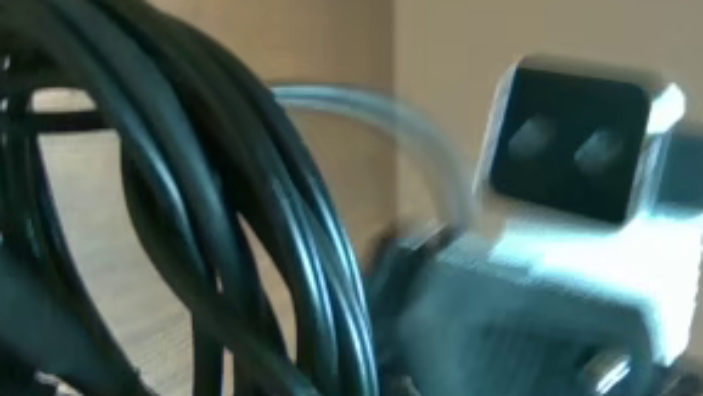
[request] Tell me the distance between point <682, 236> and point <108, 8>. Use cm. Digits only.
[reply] 15.9
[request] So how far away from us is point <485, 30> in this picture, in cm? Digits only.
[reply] 86.5
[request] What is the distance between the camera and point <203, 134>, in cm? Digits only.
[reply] 9.4
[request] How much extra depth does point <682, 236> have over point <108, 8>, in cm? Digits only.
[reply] 10.4
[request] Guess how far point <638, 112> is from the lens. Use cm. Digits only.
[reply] 19.7
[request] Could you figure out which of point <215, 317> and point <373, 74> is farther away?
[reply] point <373, 74>
